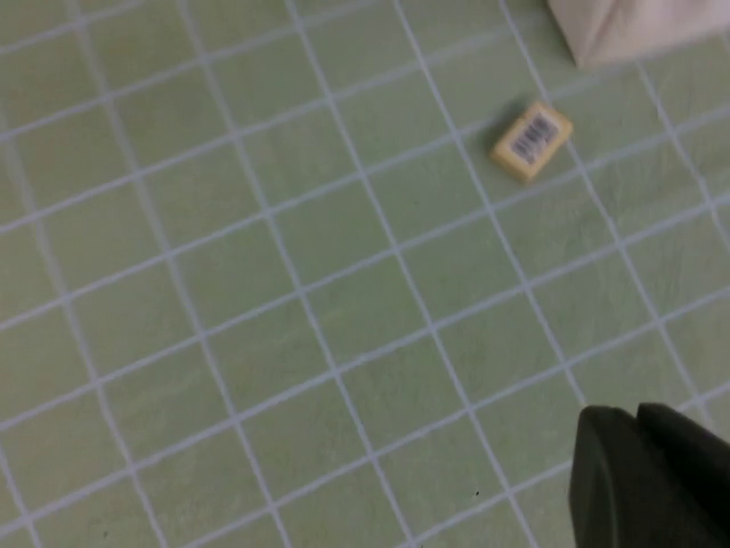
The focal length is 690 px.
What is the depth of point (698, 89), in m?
0.345
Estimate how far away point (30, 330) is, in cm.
29.9
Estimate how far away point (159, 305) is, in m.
0.305
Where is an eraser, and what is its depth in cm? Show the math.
Location: (541, 130)
Endpoints: (513, 124), (550, 157)
Size in pixels = √((550 - 513)² + (157 - 124)²) = 50 px
True size ≈ 2.4 cm
Distance = focal length × true size / size in pixels = 690 × 2.4 / 50 = 33.1 cm
